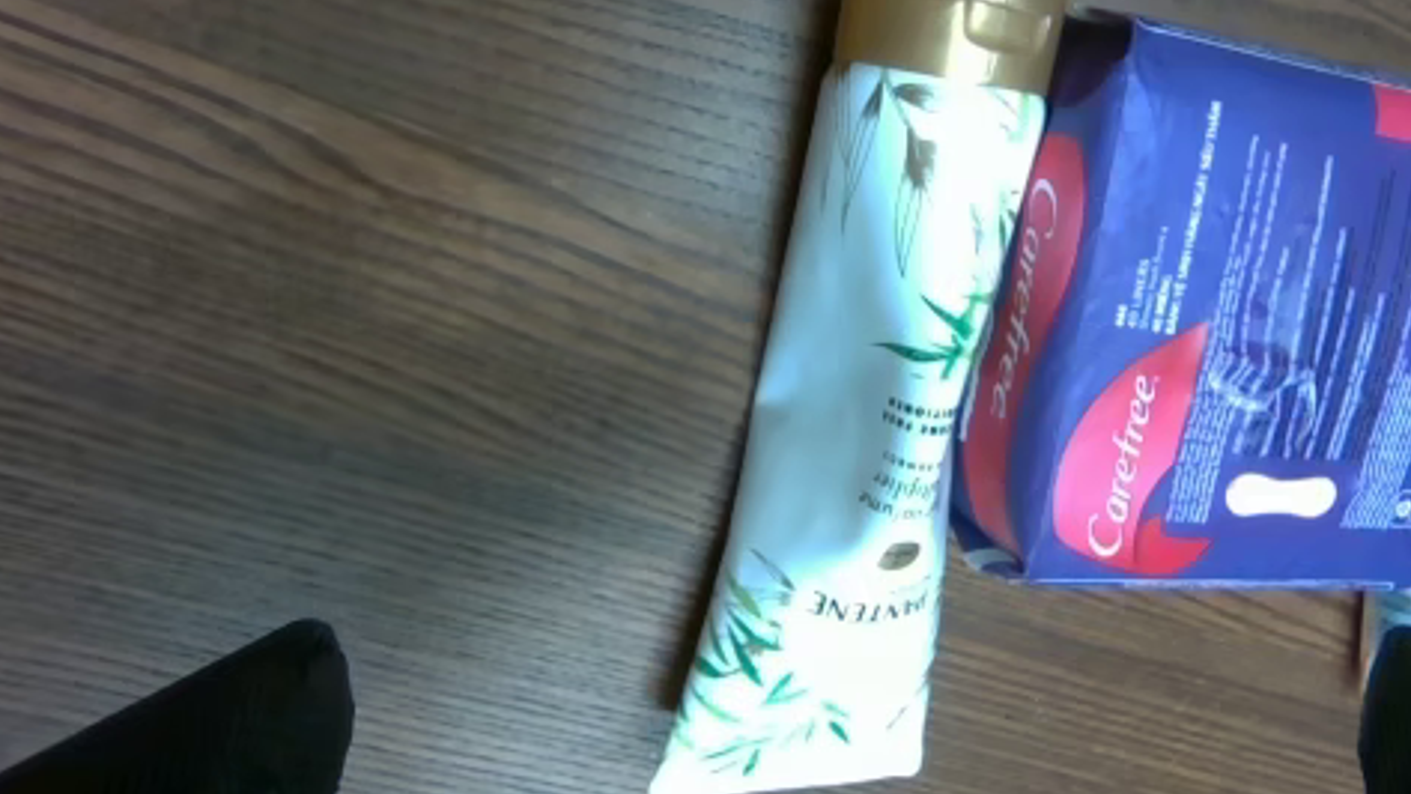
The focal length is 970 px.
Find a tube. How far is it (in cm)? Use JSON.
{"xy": [809, 682], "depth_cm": 22.8}
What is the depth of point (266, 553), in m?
0.224
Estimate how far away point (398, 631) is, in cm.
23.5
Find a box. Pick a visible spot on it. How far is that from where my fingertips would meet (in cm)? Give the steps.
Where the fingertips would meet: at (832, 681), depth ≈ 9.5 cm
Box: at (1218, 422), depth ≈ 21.0 cm
Ahead = object depth - fingertip depth = 21.0 - 9.5 = 11.5 cm
Right of the fingertips ≈ 8.3 cm
Down from the fingertips ≈ -1.5 cm
Straight-line distance = √(ahead² + right² + down²) = √(11.5² + 8.3² + (-1.5)²) = 14.3 cm
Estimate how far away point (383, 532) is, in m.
0.230
